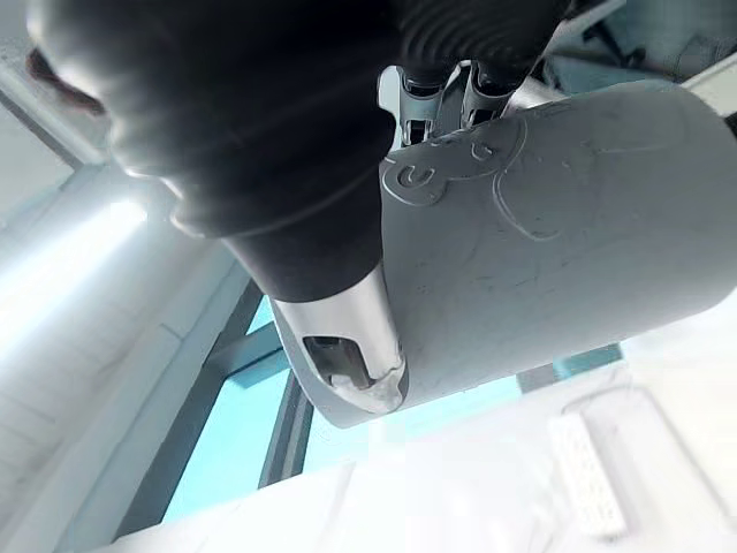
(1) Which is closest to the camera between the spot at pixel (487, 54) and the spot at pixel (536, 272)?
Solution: The spot at pixel (487, 54)
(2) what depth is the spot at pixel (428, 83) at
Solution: 135 millimetres
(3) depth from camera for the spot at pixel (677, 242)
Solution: 96 millimetres
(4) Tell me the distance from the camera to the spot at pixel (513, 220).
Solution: 96 millimetres
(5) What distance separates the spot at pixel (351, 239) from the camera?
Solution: 63 millimetres
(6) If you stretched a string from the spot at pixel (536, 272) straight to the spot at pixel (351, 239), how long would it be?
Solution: 62 millimetres
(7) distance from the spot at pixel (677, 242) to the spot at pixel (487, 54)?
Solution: 76 millimetres
